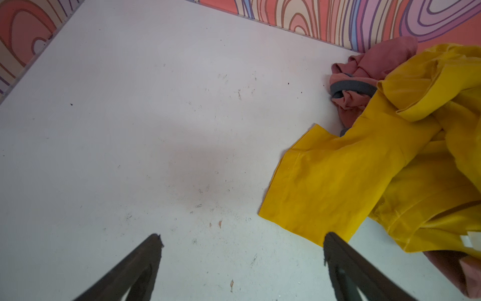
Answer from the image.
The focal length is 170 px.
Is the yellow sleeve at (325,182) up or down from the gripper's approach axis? Down
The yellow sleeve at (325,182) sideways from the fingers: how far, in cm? Right 11.5 centimeters
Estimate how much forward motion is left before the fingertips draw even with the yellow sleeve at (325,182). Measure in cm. 12.1 centimeters
